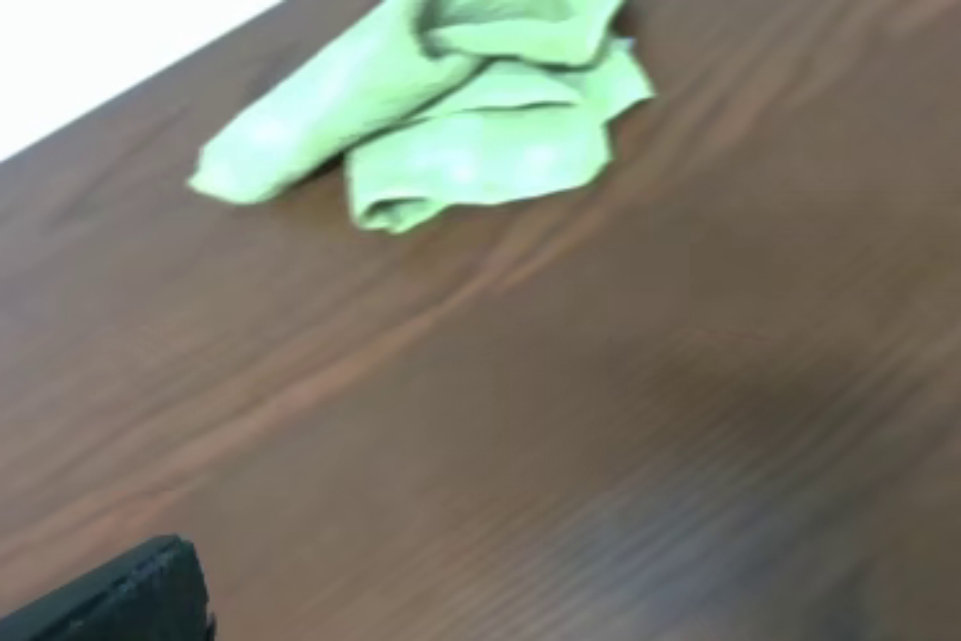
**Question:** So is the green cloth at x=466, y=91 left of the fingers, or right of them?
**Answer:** Left

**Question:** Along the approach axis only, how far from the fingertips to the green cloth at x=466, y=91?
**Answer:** About 14.0 inches

